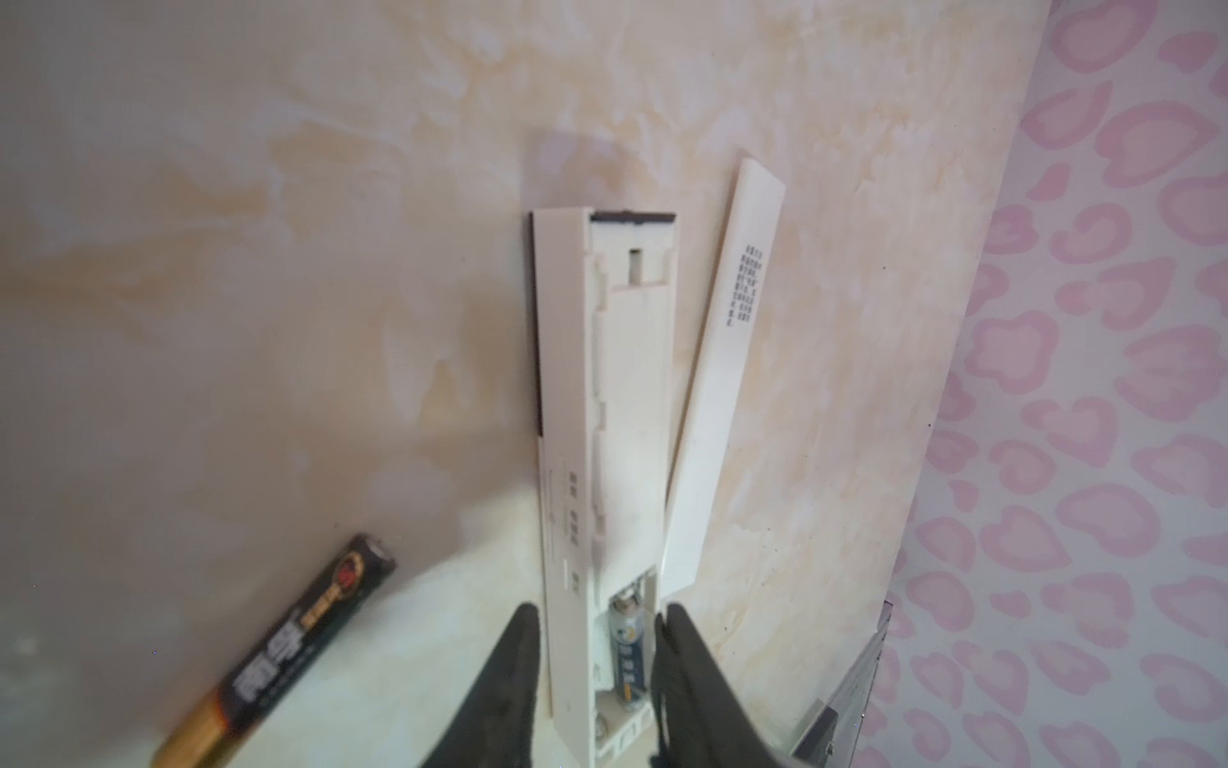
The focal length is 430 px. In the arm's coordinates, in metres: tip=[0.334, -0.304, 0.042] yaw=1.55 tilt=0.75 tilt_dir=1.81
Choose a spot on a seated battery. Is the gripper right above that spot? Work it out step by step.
Seated battery: pixel (627, 648)
Going straight down, the gripper lands at: (514, 558)
Gap right in the image: about 0.025 m
Gap up in the image: about -0.031 m
Image right, in the arm's axes = (cos(yaw), sin(yaw)) = (cos(1.55), sin(1.55)) = (0.021, 1.000)
Image up, in the arm's axes = (-sin(yaw), cos(yaw)) = (-1.000, 0.021)
Move = gap right * image right + gap up * image up = 0.025 * (0.021, 1.000) + (-0.031) * (-1.000, 0.021) = (0.032, 0.024) m
Goal = tip + move = (0.334, -0.304) + (0.032, 0.024) = (0.366, -0.280) m
Length of the move = sqrt(0.032^2 + 0.024^2) = 0.040 m
Lined up (within 0.02 m)? 0.040 >= 0.02, so no
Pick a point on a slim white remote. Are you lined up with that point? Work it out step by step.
Slim white remote: pixel (632, 411)
Going straight down, the gripper lands at: (514, 558)
Gap right in the image: about 0.019 m
Gap up in the image: about 0.041 m
Image right, in the arm's axes = (cos(yaw), sin(yaw)) = (cos(1.55), sin(1.55)) = (0.021, 1.000)
Image up, in the arm's axes = (-sin(yaw), cos(yaw)) = (-1.000, 0.021)
Move = gap right * image right + gap up * image up = 0.019 * (0.021, 1.000) + 0.041 * (-1.000, 0.021) = (-0.041, 0.020) m
Goal = tip + move = (0.334, -0.304) + (-0.041, 0.020) = (0.293, -0.284) m
Length of the move = sqrt((-0.041)^2 + 0.020^2) = 0.046 m
Lined up (within 0.02 m)? 0.046 >= 0.02, so no
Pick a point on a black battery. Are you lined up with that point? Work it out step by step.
Black battery: pixel (293, 658)
Going straight down, the gripper lands at: (514, 558)
Gap right in the image: about -0.049 m
Gap up in the image: about 0.010 m (as if seen from straight overhead; perspective puts the point's pixel below the landing spot)
Image right, in the arm's axes = (cos(yaw), sin(yaw)) = (cos(1.55), sin(1.55)) = (0.021, 1.000)
Image up, in the arm's axes = (-sin(yaw), cos(yaw)) = (-1.000, 0.021)
Move = gap right * image right + gap up * image up = -0.049 * (0.021, 1.000) + 0.010 * (-1.000, 0.021) = (-0.011, -0.049) m
Goal = tip + move = (0.334, -0.304) + (-0.011, -0.049) = (0.323, -0.353) m
Length of the move = sqrt((-0.011)^2 + (-0.049)^2) = 0.050 m
Lined up (within 0.02 m)? 0.050 >= 0.02, so no
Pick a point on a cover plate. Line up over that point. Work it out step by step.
Cover plate: pixel (724, 379)
Going straight down, the gripper lands at: (514, 558)
Gap right in the image: about 0.090 m
Gap up in the image: about 0.031 m
Image right, in the arm's axes = (cos(yaw), sin(yaw)) = (cos(1.55), sin(1.55)) = (0.021, 1.000)
Image up, in the arm's axes = (-sin(yaw), cos(yaw)) = (-1.000, 0.021)
Move = gap right * image right + gap up * image up = 0.090 * (0.021, 1.000) + 0.031 * (-1.000, 0.021) = (-0.029, 0.091) m
Goal = tip + move = (0.334, -0.304) + (-0.029, 0.091) = (0.305, -0.213) m
Length of the move = sqrt((-0.029)^2 + 0.091^2) = 0.096 m
Lined up to begin with (within 0.02 m)? 0.096 >= 0.02, so no
